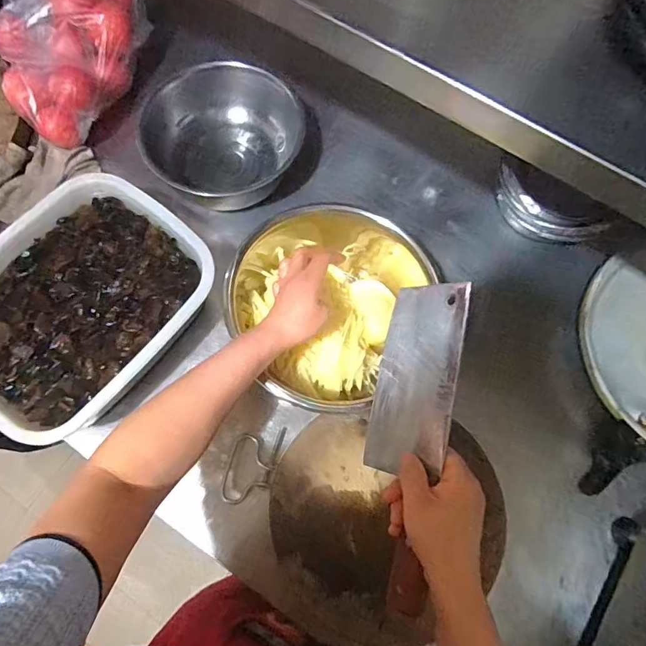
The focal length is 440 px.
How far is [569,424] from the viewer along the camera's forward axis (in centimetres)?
65.5

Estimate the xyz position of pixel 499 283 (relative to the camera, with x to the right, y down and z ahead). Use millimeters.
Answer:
(263, -57, 704)

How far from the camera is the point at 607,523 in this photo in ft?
1.996

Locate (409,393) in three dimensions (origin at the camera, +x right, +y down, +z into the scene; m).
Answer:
(0.083, 0.070, 0.442)

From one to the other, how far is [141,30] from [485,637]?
91.6 cm

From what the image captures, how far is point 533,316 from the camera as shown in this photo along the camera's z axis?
2.265ft

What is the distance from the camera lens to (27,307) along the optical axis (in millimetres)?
546

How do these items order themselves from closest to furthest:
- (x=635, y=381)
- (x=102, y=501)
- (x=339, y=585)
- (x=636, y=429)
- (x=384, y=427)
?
1. (x=102, y=501)
2. (x=384, y=427)
3. (x=339, y=585)
4. (x=636, y=429)
5. (x=635, y=381)

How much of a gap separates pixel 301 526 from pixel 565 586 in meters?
0.346

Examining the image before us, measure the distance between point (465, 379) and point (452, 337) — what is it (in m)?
0.281

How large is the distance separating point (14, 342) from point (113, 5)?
21.76 inches

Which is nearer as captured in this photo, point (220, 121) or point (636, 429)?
point (636, 429)

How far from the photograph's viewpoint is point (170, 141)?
0.704 meters

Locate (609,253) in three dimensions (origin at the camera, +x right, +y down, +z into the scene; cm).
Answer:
(40.0, -9.5, 67.5)

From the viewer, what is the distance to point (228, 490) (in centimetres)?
55.7

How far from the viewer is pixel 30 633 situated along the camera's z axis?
0.210m

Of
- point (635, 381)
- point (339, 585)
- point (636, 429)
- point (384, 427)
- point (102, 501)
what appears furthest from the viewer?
point (635, 381)

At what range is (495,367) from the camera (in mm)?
677

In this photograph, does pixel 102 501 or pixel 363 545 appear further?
pixel 363 545

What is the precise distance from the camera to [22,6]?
67.4 centimetres

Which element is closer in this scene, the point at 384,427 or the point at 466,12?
the point at 384,427

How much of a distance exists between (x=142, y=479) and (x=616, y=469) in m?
0.591

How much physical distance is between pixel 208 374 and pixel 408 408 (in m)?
0.196
